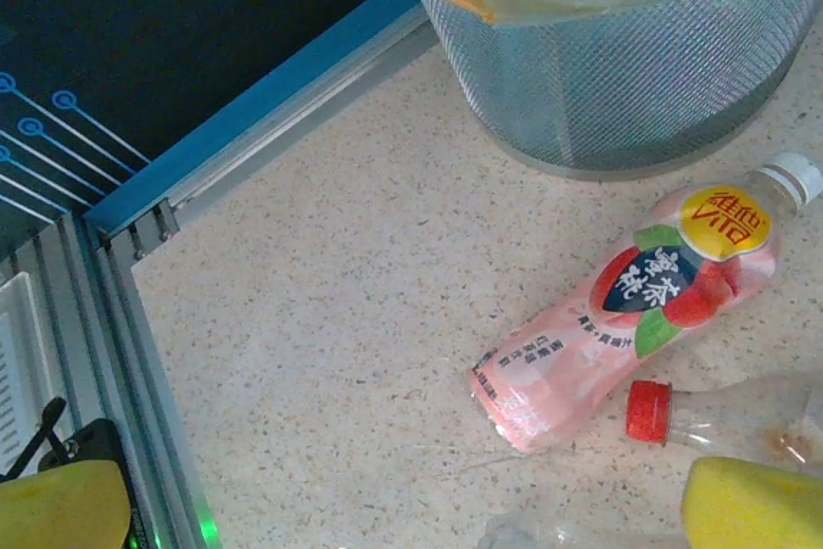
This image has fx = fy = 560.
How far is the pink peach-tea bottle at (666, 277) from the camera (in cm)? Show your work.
Physical size: about 20.6 cm
Endpoints: (488, 414), (814, 165)
Apparent size = sqrt((814 - 488)^2 + (414 - 165)^2) = 410 px
Distance from the camera = focal length * physical size / apparent size = 560 * 20.6 / 410 = 28.1 cm
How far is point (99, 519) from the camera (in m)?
0.085
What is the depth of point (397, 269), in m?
0.395
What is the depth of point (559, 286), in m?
0.352
